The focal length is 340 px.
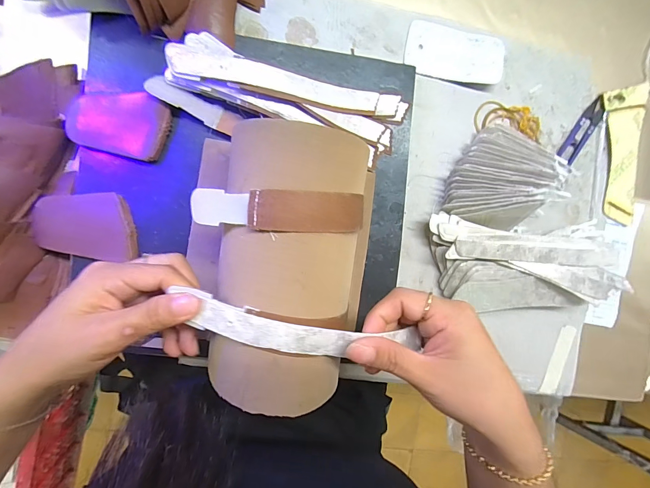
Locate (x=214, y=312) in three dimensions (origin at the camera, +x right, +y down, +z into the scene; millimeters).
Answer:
(-70, 43, 218)

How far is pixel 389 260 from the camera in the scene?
0.350 metres

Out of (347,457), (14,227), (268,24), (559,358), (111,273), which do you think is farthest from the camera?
(559,358)

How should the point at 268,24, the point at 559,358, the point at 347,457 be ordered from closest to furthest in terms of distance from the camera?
the point at 347,457 → the point at 268,24 → the point at 559,358

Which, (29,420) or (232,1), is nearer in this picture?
(29,420)

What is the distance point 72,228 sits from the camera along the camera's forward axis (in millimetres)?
304

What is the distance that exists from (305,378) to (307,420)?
12.3 centimetres

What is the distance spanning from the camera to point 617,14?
0.386 metres

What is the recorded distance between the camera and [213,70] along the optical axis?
11.03 inches

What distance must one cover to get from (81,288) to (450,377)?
0.755 feet

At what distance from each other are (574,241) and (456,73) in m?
0.216

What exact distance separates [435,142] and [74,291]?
0.347 m

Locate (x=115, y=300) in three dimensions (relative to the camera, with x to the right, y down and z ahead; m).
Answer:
(-0.131, 0.035, 0.215)

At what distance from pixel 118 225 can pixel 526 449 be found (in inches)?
13.92

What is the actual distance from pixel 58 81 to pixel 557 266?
1.660 ft

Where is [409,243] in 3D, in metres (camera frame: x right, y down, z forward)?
(0.093, 0.000, 0.376)

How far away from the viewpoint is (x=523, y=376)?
40.5 cm

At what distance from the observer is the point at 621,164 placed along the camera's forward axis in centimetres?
39.4

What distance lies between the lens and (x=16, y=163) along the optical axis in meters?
0.287

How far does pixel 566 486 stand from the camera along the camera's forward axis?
53.15 inches

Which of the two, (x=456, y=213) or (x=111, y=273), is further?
(x=456, y=213)

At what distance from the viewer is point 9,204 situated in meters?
0.287
